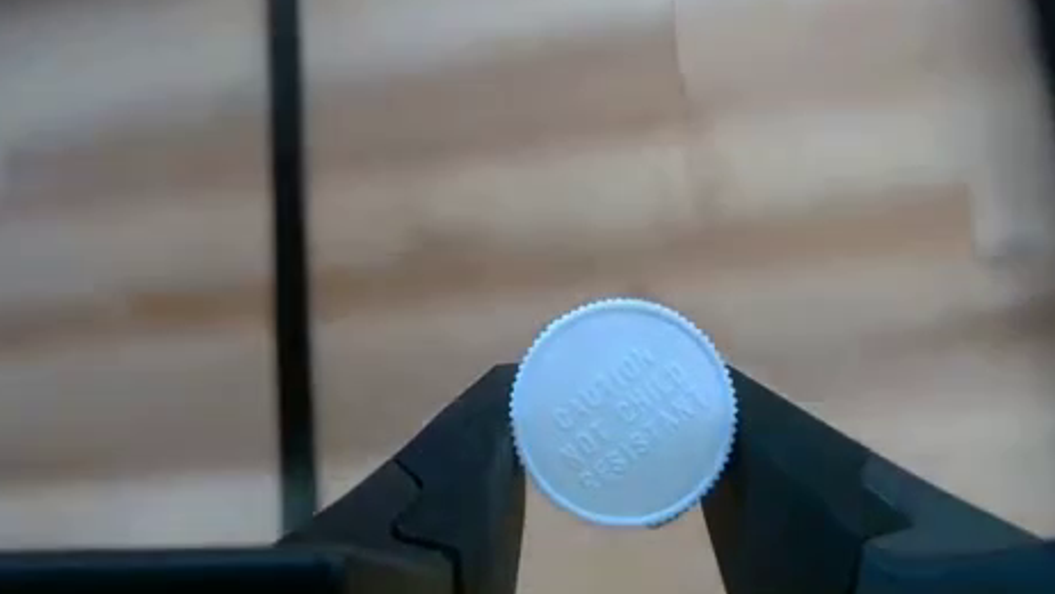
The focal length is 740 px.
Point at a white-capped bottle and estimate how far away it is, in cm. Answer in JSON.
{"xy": [622, 414], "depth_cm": 8.3}
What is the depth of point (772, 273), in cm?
22.0
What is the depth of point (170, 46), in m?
0.250
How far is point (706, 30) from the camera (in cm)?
23.4
